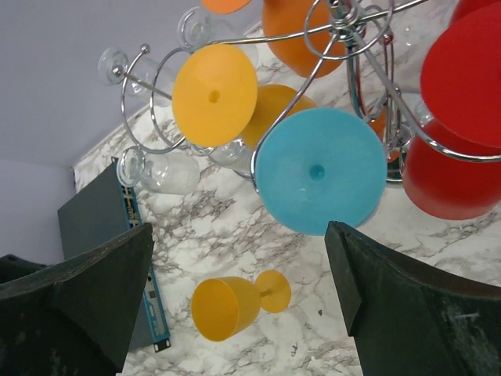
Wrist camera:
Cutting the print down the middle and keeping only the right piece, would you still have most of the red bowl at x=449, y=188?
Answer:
yes
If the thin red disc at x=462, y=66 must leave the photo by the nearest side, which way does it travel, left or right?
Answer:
right
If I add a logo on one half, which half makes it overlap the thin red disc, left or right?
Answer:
right
